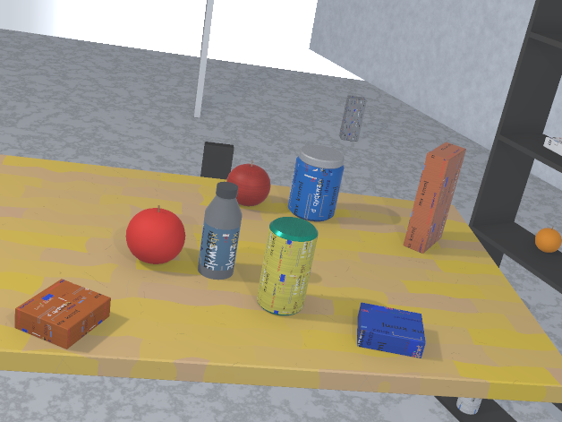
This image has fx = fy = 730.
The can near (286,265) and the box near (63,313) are 282 mm apart.
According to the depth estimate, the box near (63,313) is 877 mm from the camera.
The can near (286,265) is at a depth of 962 mm.
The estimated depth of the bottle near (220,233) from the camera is 1026 mm.
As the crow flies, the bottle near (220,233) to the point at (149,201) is 273 mm.
